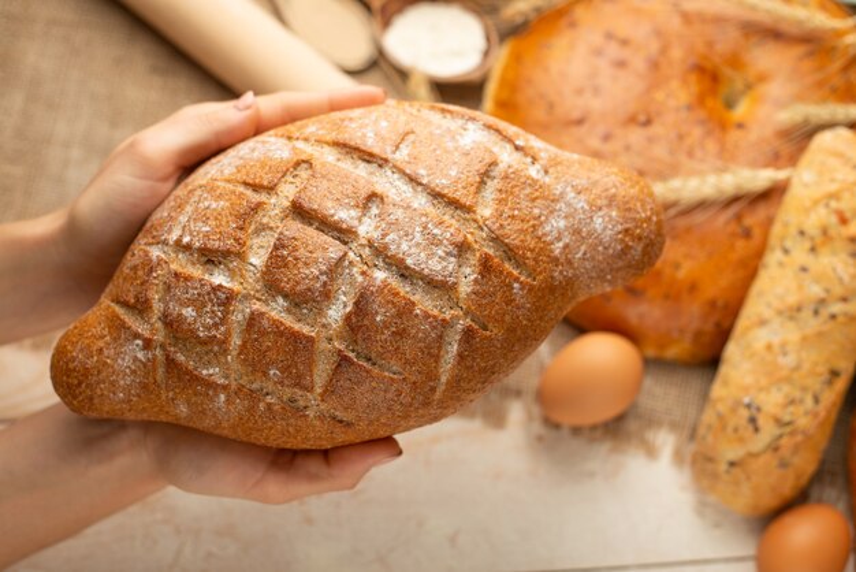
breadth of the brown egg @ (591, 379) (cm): 4.4
